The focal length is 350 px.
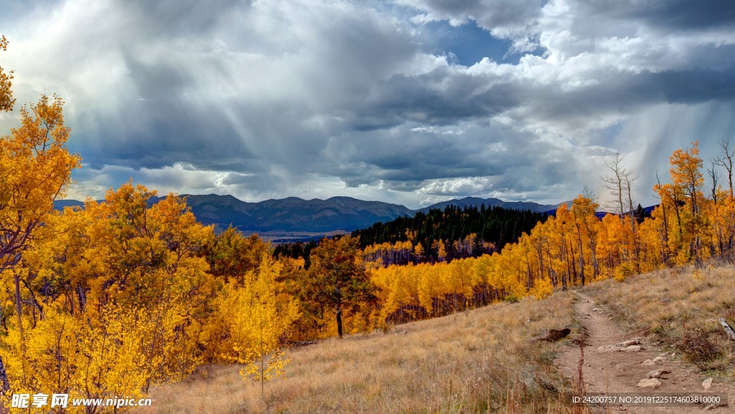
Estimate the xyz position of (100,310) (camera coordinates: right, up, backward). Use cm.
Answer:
(-1581, -613, -2059)

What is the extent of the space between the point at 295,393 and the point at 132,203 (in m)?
16.9

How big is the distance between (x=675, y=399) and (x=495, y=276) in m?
58.4

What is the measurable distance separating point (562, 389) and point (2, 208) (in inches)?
567

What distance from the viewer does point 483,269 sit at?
68.9 metres

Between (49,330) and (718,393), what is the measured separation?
2093cm

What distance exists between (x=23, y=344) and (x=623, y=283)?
3918cm

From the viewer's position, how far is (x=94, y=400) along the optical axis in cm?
1111

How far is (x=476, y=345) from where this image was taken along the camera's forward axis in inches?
640

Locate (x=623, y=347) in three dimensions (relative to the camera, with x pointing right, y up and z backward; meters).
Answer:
(8.64, -4.74, -11.76)

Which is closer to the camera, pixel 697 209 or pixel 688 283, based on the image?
pixel 688 283

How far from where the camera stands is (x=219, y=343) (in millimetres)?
29875

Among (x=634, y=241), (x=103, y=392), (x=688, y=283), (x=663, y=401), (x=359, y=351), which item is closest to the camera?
(x=663, y=401)

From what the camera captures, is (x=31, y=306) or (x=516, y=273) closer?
(x=31, y=306)

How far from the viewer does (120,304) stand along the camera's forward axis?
20.1 metres

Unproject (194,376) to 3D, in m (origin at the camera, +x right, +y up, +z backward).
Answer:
(-11.88, -11.63, -23.86)

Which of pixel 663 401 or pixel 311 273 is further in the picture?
pixel 311 273

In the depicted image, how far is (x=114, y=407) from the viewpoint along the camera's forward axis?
1176 centimetres

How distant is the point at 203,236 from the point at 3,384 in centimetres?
1730

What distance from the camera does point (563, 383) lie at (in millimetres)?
8000

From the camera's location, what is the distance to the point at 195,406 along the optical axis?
1439 centimetres

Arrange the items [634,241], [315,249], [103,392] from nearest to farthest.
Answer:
[103,392] → [315,249] → [634,241]

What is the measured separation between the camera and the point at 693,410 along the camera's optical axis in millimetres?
6648
